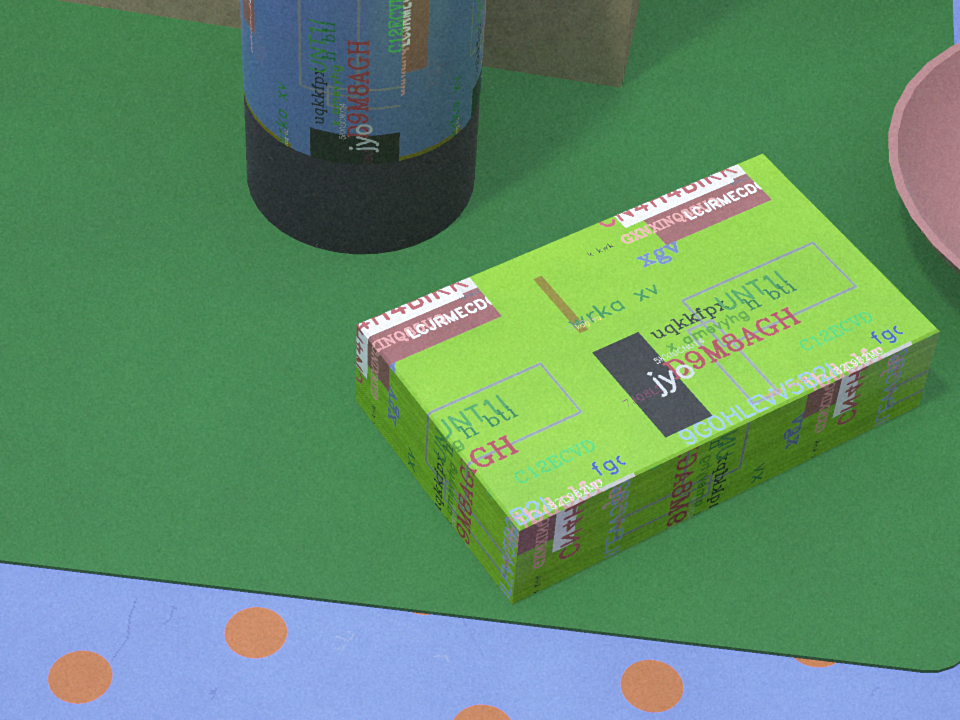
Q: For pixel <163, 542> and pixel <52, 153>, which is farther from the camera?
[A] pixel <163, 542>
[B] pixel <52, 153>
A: B
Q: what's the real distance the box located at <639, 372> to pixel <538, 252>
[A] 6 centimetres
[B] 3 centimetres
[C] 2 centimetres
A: A
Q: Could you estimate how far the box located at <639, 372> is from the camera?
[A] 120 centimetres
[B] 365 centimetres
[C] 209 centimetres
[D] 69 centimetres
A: D
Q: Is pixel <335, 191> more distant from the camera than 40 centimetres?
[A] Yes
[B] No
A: A
